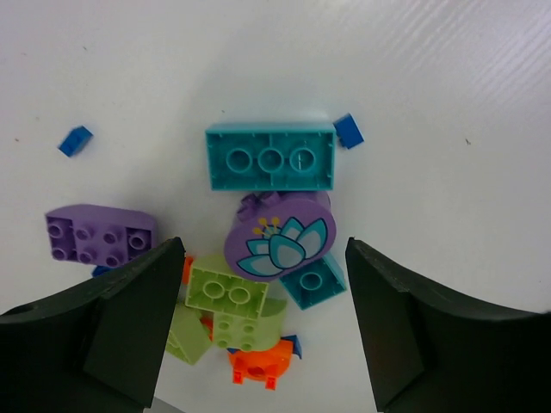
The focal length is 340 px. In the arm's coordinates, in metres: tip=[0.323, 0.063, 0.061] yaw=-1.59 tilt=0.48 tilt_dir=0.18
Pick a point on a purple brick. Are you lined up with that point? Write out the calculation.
Purple brick: pixel (89, 234)
Going straight down, the gripper lands at: (270, 223)
Error right in the image ≈ -0.104 m
Error up in the image ≈ -0.013 m
Image right, in the arm's axes = (cos(yaw), sin(yaw)) = (cos(-1.59), sin(-1.59)) = (-0.019, -1.000)
Image up, in the arm's axes = (-sin(yaw), cos(yaw)) = (1.000, -0.019)
Move = error right * image right + error up * image up = -0.104 * (-0.019, -1.000) + (-0.013) * (1.000, -0.019) = (-0.011, 0.104) m
Target = tip + move = (0.323, 0.063) + (-0.011, 0.104) = (0.312, 0.167) m
Length of the move = sqrt((-0.011)^2 + 0.104^2) = 0.105 m
Lined up (within 0.02 m)? 0.105 >= 0.02, so no
